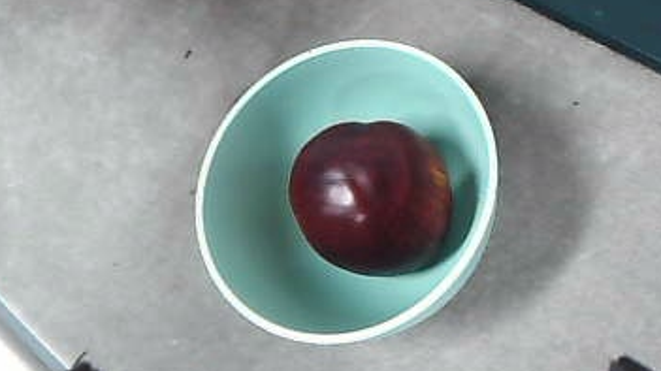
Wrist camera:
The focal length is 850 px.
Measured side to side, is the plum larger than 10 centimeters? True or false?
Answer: False.
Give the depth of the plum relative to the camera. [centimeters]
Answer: 30.4 centimeters.
